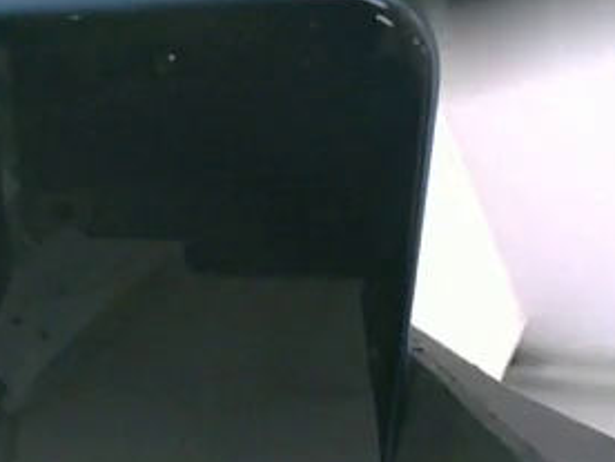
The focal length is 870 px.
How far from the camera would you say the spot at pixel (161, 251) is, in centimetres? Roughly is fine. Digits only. 11
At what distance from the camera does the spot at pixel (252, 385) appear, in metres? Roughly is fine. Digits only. 0.12
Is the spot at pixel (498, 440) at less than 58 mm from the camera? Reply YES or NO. NO
